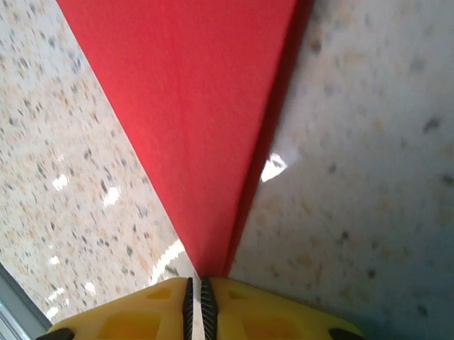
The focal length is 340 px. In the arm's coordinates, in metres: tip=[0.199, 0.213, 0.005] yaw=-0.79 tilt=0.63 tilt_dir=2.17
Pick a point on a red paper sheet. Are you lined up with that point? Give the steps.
Red paper sheet: pixel (188, 44)
Going straight down, the gripper lands at: (203, 291)
Offset right in the picture: about 0.001 m
Offset up in the picture: about 0.065 m
Picture right, in the arm's axes = (cos(yaw), sin(yaw)) = (cos(-0.79), sin(-0.79)) = (0.704, -0.710)
Picture up, in the arm's axes = (-sin(yaw), cos(yaw)) = (0.710, 0.704)
Move = offset right * picture right + offset up * picture up = 0.001 * (0.704, -0.710) + 0.065 * (0.710, 0.704) = (0.047, 0.045) m
Goal = tip + move = (0.199, 0.213) + (0.047, 0.045) = (0.246, 0.258) m
Distance to move = sqrt(0.047^2 + 0.045^2) = 0.065 m
Lined up (within 0.02 m)? 0.065 >= 0.02, so no
